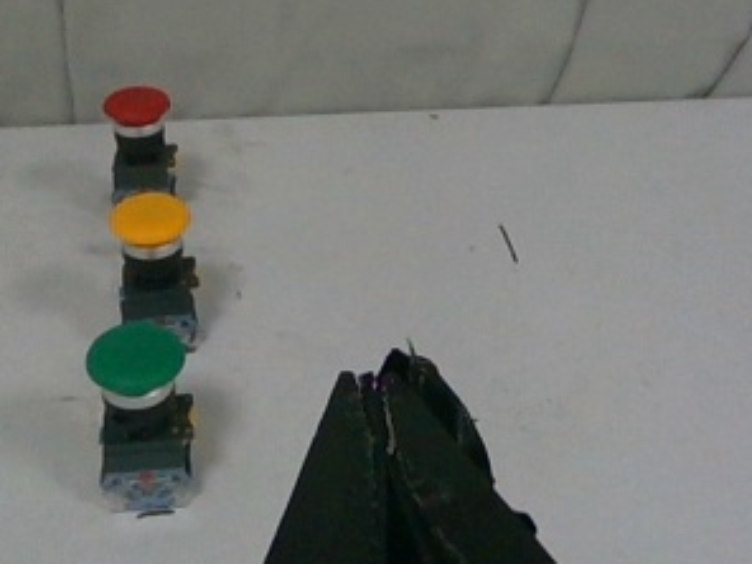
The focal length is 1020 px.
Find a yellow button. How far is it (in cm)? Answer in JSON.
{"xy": [153, 217], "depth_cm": 46.8}
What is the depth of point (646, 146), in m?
0.663
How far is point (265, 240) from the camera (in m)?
0.582
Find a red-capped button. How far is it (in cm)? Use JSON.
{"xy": [141, 102], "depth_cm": 56.9}
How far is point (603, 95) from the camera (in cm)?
70.7
